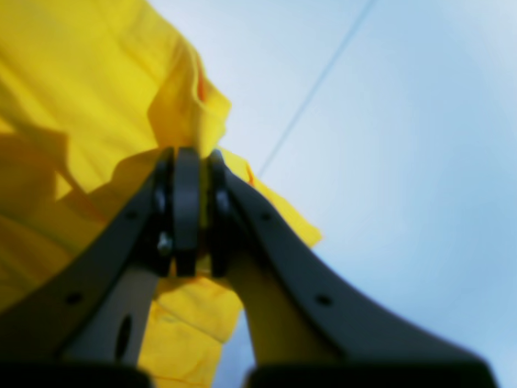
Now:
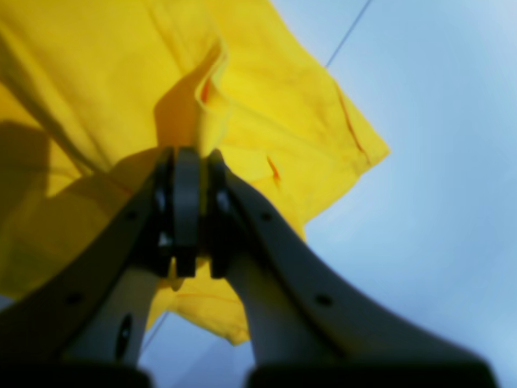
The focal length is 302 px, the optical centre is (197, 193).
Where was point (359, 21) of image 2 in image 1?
[289, 133]
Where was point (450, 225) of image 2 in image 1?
[402, 295]
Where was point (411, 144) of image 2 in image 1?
[352, 228]
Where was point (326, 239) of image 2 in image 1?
hidden
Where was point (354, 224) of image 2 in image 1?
hidden
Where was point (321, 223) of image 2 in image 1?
hidden
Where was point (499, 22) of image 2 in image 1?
[428, 118]
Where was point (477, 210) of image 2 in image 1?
[428, 279]
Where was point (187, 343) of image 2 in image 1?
out of view
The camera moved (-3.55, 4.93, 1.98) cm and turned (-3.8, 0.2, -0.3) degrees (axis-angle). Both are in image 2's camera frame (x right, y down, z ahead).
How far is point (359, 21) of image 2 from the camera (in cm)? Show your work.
In image 1: (289, 133)
Lens distortion: small
With the camera's turn undone = (289, 133) rotated by (3.8, -0.2, 0.3) degrees = (290, 112)
Parallax in y = 112 - 21 = 91 px
Pixels from centre = 112 - 193 = -81 px
Depth = (focal length * move down - pixels from centre * move ahead) / parallax = (302 * 4.93 - (-81) * 1.98) / 91 = (1488.86 - (-160.38)) / 91 = 1649.24 / 91 = 18.1 cm
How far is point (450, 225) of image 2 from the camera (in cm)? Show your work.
In image 1: (402, 295)
Lens distortion: small
With the camera's turn undone = (402, 295) rotated by (3.8, -0.2, 0.3) degrees = (396, 274)
Parallax in x = 396 - 450 = -54 px
Pixels from centre = 396 - 197 = 199 px
Depth = (focal length * move right - pixels from centre * move ahead) / parallax = (302 * (-3.55) - 199 * 1.98) / (-54) = (-1072.1 - 394.02) / (-54) = -1466.12 / (-54) = 27.2 cm
